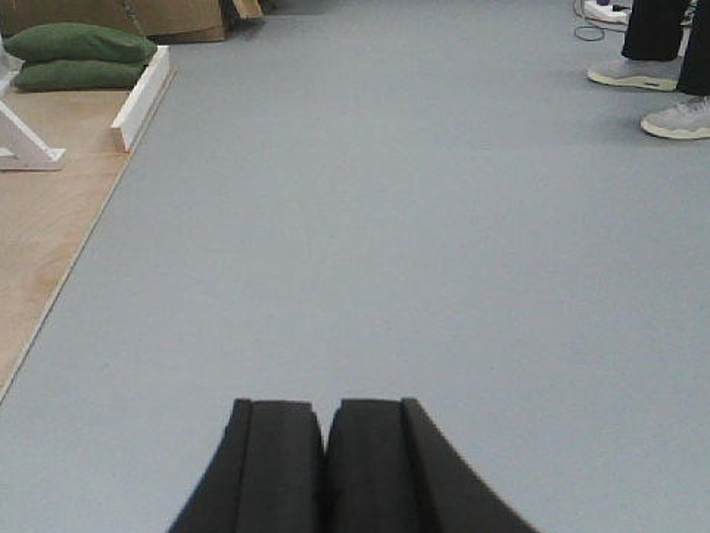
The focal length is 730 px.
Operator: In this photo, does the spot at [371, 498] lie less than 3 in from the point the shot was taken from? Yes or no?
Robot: no
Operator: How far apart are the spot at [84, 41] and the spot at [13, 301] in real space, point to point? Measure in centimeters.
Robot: 117.7 cm
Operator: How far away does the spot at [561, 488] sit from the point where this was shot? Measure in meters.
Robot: 1.181 m
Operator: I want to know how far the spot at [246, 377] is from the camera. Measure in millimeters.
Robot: 1376 mm
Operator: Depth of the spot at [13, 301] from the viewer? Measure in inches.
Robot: 60.7 in
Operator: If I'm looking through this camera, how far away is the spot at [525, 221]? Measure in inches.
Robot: 71.4 in
